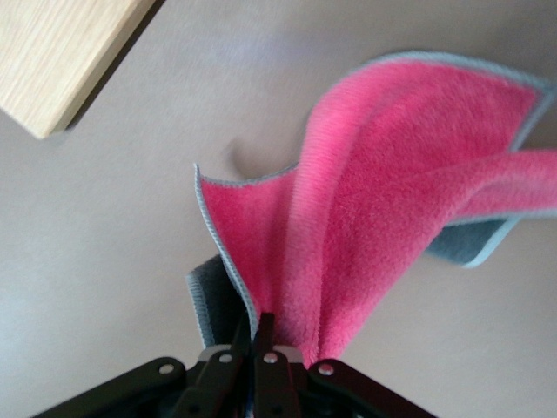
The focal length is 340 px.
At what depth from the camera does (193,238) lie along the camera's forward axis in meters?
0.221

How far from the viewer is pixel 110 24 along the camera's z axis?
0.157m

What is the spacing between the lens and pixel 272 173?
0.194 m

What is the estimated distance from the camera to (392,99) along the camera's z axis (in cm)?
16.6

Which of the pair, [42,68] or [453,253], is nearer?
[42,68]

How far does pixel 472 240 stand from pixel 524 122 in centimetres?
6.9

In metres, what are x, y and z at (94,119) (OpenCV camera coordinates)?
(-0.107, -0.052, 0.191)

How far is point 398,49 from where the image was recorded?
0.520 ft

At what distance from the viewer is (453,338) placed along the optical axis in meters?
0.235

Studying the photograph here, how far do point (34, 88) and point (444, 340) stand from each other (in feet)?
0.974

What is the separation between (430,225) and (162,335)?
0.716 feet

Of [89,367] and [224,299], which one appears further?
[89,367]

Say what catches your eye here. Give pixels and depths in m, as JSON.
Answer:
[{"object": "cloth", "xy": [365, 226], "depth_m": 0.169}]

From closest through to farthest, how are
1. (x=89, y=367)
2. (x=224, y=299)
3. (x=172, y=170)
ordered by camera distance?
(x=224, y=299) → (x=172, y=170) → (x=89, y=367)

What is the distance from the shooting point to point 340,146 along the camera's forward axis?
0.546ft

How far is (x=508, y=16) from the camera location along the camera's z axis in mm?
149

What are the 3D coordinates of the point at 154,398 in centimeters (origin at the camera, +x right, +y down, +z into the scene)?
(-3.8, 5.7, 10.1)

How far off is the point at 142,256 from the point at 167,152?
8.1 cm
